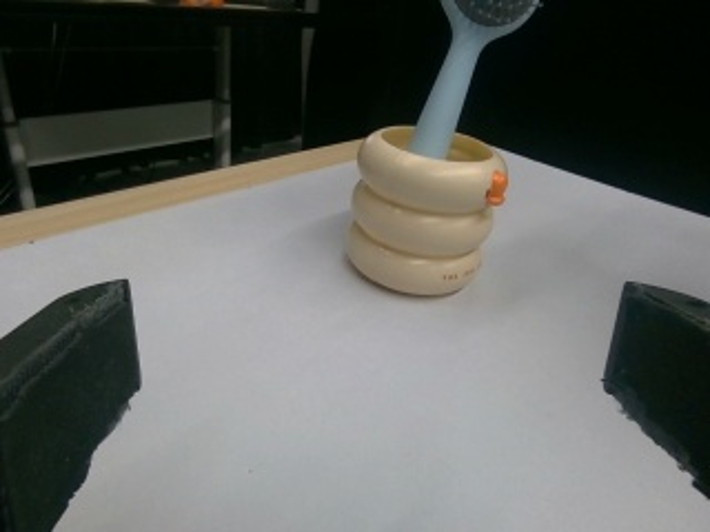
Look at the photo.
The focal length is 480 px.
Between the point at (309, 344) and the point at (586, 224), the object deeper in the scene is the point at (586, 224).
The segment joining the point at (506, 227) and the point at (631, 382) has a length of 420mm.
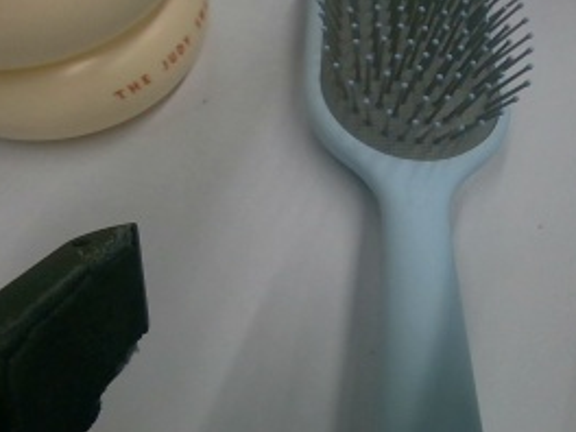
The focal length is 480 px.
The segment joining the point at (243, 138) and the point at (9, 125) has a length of 71mm.
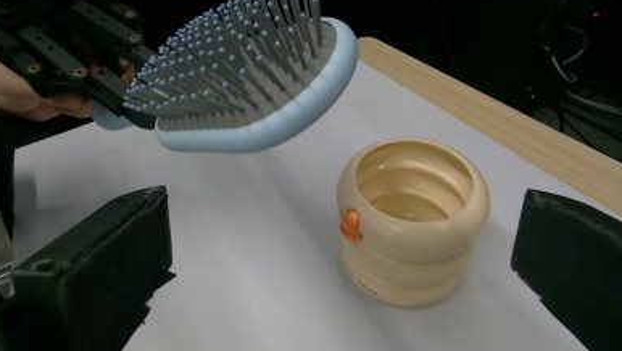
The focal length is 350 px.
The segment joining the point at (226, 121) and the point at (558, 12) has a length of 1514mm.
